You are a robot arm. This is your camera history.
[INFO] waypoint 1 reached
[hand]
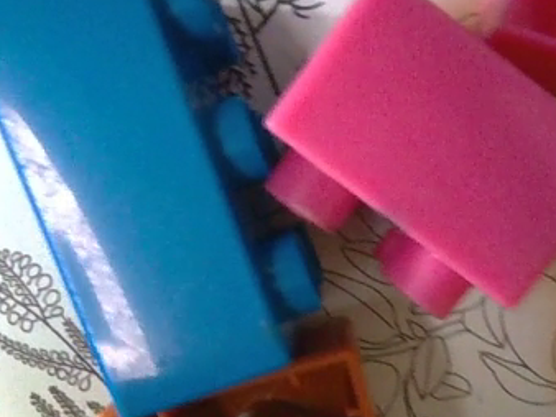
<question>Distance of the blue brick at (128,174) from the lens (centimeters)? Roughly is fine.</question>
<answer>7 centimeters.</answer>
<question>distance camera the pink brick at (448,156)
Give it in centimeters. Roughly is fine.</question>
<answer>6 centimeters.</answer>
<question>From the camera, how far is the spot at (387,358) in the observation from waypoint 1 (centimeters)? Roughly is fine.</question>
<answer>10 centimeters.</answer>
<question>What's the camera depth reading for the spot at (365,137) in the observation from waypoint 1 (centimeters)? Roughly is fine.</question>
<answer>6 centimeters.</answer>
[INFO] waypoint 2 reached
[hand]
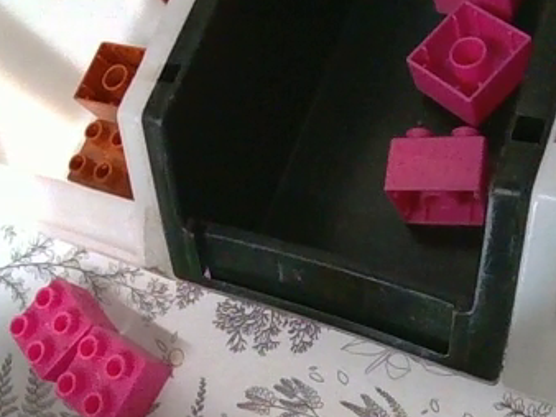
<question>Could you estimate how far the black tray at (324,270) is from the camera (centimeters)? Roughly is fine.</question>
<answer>20 centimeters.</answer>
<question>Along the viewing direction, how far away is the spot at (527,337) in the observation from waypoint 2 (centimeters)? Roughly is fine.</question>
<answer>16 centimeters.</answer>
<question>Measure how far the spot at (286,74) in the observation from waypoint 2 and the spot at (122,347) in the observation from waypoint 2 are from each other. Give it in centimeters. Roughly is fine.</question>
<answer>12 centimeters.</answer>
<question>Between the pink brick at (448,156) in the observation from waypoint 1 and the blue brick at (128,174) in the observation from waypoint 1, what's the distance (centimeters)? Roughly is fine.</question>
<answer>3 centimeters.</answer>
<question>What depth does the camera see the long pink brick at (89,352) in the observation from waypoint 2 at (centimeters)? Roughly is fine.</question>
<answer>25 centimeters.</answer>
